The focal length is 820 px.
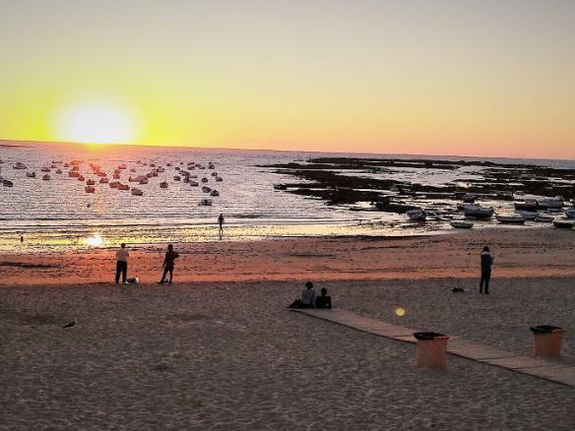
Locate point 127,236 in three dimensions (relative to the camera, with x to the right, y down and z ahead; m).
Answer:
(-10.57, 1.42, 53.86)

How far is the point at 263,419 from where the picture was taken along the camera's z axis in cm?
1285

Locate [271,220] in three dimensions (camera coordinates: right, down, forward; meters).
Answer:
(-1.37, 0.49, 68.52)

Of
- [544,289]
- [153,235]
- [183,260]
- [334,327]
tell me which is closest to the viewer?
[334,327]

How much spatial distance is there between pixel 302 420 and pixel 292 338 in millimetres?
6543

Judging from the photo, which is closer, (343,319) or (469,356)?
(469,356)

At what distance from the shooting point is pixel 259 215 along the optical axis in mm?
73519

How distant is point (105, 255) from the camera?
4226 centimetres

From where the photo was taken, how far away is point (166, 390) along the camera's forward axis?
1451 centimetres

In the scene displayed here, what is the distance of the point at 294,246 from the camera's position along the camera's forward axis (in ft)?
160

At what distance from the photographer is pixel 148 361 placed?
16607 millimetres

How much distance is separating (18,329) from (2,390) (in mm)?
5521

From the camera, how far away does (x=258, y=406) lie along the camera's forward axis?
1356cm

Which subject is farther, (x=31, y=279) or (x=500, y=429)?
(x=31, y=279)

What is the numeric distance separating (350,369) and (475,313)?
8225 mm

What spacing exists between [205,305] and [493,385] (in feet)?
34.5

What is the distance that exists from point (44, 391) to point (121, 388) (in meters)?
1.34

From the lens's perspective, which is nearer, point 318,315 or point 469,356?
point 469,356

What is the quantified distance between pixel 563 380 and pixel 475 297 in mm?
11037

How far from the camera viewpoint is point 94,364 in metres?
16.3

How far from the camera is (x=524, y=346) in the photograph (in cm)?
1877

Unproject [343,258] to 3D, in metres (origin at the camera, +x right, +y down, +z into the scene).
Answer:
(2.91, 2.27, 43.00)

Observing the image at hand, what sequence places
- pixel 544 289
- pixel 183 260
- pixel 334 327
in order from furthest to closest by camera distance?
1. pixel 183 260
2. pixel 544 289
3. pixel 334 327
